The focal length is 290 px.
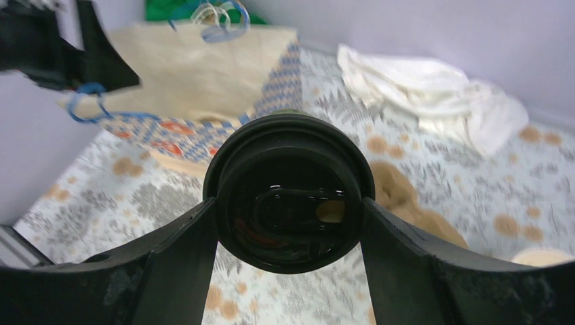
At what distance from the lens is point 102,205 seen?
622mm

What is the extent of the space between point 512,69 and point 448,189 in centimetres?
24.9

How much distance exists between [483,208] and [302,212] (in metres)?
0.507

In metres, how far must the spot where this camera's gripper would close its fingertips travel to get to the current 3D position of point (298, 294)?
0.402

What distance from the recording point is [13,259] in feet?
1.922

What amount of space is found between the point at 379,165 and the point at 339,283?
215 millimetres

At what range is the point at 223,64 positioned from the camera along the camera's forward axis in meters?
0.484

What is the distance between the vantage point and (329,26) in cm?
66.1

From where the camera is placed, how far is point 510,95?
572 millimetres

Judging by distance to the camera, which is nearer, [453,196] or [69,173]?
[453,196]

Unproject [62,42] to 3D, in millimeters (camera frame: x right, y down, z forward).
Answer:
(-241, -130, 307)

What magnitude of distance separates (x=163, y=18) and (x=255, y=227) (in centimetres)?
75.6

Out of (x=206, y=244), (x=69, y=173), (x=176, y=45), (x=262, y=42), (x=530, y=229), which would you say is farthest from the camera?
(x=69, y=173)

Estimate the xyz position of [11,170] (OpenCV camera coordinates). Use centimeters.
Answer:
(-59.5, 1.1, 61.9)

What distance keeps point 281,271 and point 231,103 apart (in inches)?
19.58

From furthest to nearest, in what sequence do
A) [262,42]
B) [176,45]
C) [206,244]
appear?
[176,45]
[262,42]
[206,244]

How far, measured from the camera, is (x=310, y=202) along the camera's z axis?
0.142 m

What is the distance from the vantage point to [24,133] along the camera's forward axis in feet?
2.006

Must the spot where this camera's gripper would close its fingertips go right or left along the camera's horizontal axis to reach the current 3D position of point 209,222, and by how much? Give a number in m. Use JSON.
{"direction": "left", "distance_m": 0.029}

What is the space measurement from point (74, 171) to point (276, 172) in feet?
2.388

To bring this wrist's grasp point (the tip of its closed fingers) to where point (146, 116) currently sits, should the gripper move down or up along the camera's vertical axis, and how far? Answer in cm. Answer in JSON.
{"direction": "up", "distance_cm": 7.8}

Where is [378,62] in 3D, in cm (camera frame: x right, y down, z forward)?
(19.0, -22.4, 63.3)

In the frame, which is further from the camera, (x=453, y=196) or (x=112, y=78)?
(x=453, y=196)

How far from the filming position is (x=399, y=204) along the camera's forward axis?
0.502 meters

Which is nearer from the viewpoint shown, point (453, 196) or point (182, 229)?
point (182, 229)

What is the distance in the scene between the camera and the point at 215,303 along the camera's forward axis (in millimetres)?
104

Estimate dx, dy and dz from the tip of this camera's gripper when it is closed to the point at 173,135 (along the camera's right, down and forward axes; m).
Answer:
(-0.163, -0.061, 0.259)
